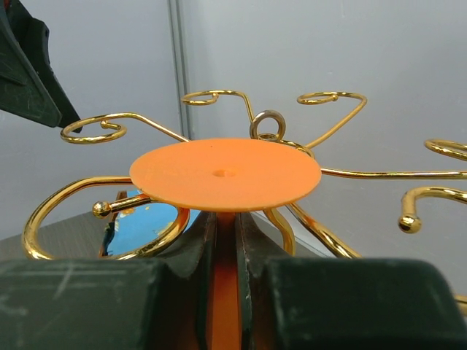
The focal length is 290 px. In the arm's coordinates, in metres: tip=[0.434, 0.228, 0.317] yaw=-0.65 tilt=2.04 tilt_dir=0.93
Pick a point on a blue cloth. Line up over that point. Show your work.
Blue cloth: pixel (140, 224)
Going straight down, the gripper lands at: (225, 212)
Offset right in the picture ≈ -0.172 m
Offset up in the picture ≈ 0.347 m (as if seen from straight overhead; perspective puts the point's pixel below the landing spot)
Picture right, in the arm's axes = (cos(yaw), sin(yaw)) = (cos(-0.65), sin(-0.65)) = (0.796, -0.605)
Picture up, in the arm's axes = (-sin(yaw), cos(yaw)) = (0.605, 0.796)
Move = offset right × picture right + offset up × picture up = -0.172 × (0.796, -0.605) + 0.347 × (0.605, 0.796) = (0.073, 0.380) m
Goal = tip + move = (0.434, 0.228) + (0.073, 0.380) = (0.507, 0.608) m
Distance to move = √(0.073² + 0.380²) = 0.387 m
Lined up before the move (within 0.02 m)? 0.387 ≥ 0.02, so no
